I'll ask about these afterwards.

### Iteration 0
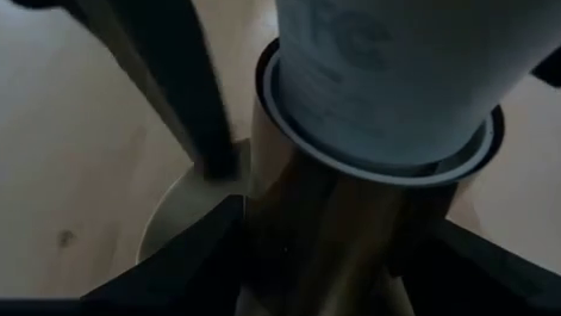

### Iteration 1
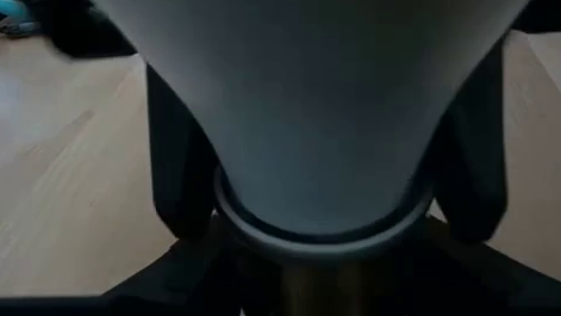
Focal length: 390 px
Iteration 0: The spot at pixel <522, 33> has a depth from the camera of 0.04 m.
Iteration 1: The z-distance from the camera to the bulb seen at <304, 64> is 0.04 m.
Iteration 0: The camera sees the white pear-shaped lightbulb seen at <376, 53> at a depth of 0.05 m.
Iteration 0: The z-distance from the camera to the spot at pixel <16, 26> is 0.19 m.
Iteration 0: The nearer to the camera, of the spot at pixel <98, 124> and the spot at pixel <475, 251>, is the spot at pixel <475, 251>.
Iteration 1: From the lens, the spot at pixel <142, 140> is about 0.21 m away.
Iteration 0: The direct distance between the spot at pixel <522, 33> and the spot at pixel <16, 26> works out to 0.22 m.
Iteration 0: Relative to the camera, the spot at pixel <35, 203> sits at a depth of 0.13 m.
